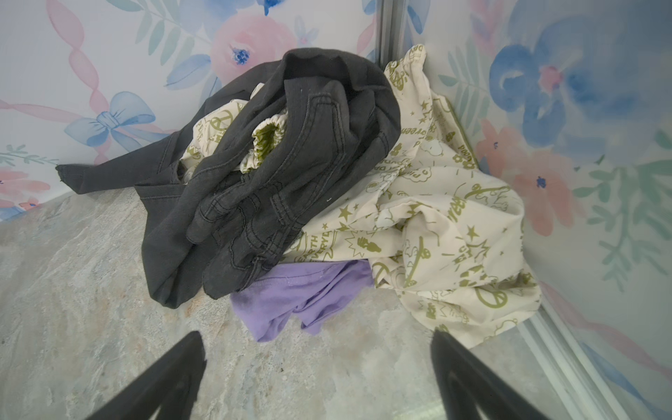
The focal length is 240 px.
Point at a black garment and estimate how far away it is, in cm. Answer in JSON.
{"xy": [225, 223], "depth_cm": 27.7}
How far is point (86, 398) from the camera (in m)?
0.311
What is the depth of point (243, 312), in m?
0.259
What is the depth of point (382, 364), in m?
0.266
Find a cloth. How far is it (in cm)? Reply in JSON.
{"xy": [311, 291], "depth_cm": 26.2}
